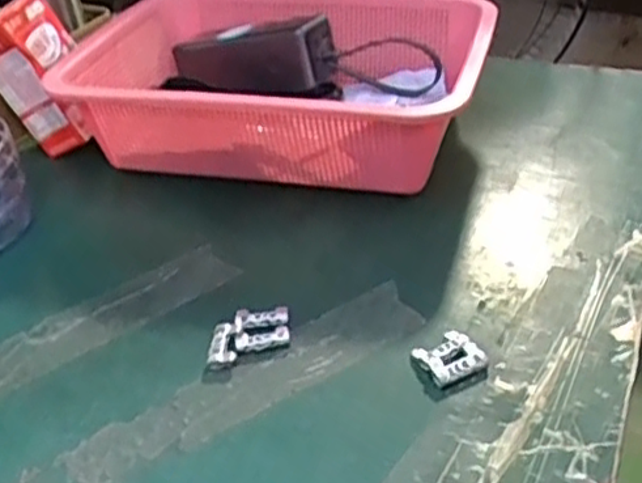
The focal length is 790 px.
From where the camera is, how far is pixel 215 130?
1.754 feet

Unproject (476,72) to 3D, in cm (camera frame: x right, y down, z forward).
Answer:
(9.7, -10.5, 49.0)

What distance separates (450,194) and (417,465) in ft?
0.774

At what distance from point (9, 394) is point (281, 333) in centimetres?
14.7

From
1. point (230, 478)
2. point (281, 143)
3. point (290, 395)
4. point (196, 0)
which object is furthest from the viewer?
point (196, 0)

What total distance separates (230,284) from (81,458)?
13.6cm

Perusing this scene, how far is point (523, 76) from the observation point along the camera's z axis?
68.0 centimetres

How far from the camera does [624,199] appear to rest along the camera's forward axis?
20.73 inches

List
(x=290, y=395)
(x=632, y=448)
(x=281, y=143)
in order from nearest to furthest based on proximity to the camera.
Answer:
(x=290, y=395) → (x=281, y=143) → (x=632, y=448)

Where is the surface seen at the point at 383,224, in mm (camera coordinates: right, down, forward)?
(42, -11, 530)

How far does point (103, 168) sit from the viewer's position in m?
0.607

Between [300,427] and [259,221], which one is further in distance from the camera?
[259,221]

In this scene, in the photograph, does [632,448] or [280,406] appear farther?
[632,448]

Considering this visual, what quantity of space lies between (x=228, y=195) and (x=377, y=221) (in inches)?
4.42

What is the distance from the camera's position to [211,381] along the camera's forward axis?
41.7 centimetres

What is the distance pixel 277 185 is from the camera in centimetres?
56.3

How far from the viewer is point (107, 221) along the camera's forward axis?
56.4cm

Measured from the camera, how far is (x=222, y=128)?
0.532 m

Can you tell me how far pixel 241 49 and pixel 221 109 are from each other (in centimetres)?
11.0

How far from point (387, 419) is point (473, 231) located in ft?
0.557

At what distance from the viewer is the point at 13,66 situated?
588 mm

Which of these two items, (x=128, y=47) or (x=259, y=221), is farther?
(x=128, y=47)

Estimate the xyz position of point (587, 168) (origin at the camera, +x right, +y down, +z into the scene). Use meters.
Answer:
(0.194, -0.053, 0.571)
